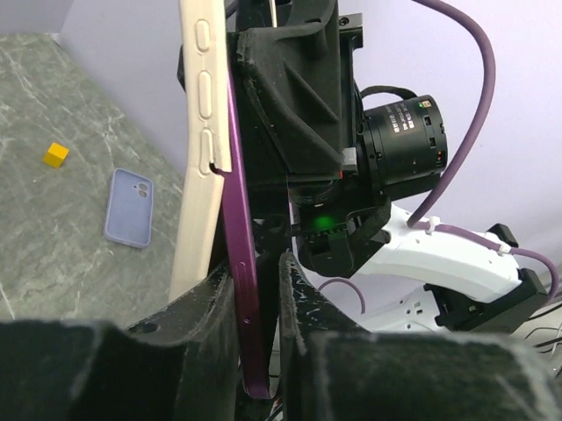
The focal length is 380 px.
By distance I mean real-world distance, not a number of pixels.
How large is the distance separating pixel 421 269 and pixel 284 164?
25.7cm

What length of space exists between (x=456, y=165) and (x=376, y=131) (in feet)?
0.22

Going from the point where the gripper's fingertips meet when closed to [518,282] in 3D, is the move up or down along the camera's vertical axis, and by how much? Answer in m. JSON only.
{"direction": "down", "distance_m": 0.056}

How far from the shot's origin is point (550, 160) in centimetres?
65.5

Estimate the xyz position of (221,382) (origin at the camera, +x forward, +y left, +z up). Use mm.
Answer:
(85, 13, -39)

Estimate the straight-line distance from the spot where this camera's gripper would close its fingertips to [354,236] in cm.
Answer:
16.9

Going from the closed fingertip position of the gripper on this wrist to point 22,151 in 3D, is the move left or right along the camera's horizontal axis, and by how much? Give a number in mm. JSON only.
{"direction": "left", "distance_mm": 388}

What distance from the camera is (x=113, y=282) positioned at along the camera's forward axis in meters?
0.56

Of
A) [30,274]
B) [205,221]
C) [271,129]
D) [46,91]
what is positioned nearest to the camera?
[205,221]

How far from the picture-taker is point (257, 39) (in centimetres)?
10.7

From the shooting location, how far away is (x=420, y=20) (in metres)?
0.59

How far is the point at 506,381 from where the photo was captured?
32 mm

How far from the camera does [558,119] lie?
62.4cm

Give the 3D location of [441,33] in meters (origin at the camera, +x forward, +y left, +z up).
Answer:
(0.598, -0.253, 0.279)

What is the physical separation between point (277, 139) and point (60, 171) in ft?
1.91

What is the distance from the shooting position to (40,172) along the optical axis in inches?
22.57

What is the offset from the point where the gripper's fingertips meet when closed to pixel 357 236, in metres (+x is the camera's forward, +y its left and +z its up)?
(0.156, -0.069, -0.002)

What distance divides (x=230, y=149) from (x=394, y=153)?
0.17m

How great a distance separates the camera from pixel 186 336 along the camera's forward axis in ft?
0.23

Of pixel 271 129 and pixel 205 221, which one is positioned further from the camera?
pixel 271 129

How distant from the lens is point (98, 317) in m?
0.52

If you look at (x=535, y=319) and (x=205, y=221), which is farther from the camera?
(x=535, y=319)

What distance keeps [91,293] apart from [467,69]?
2.196ft

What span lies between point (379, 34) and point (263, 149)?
57.1cm

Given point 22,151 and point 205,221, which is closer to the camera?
point 205,221

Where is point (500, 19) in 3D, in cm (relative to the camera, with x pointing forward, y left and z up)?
(58.1, -33.7, 29.3)

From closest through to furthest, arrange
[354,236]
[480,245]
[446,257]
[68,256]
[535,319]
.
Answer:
[354,236], [446,257], [480,245], [68,256], [535,319]
